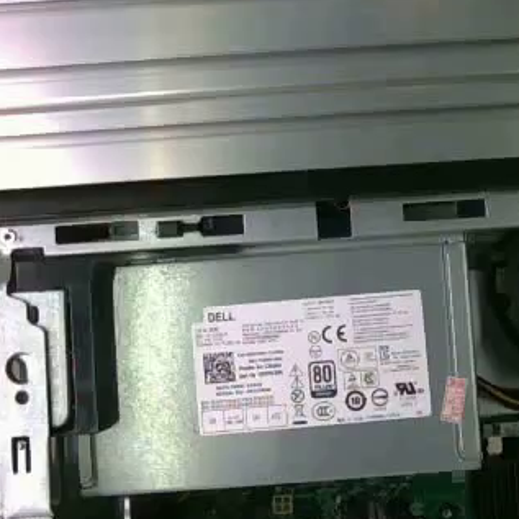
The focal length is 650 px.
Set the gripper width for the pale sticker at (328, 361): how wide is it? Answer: roughly 1.6 in
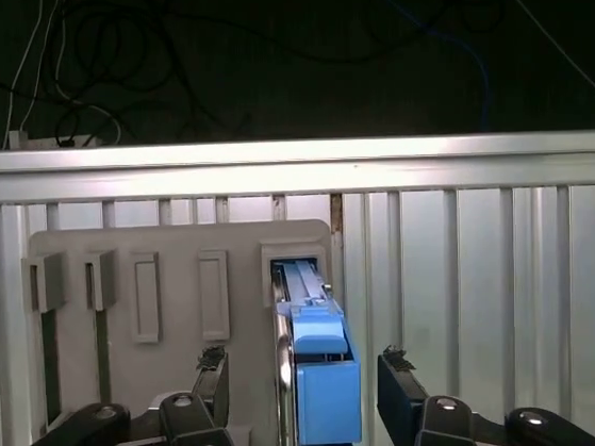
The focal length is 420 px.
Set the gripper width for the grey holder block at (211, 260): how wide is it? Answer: roughly 0.7 in
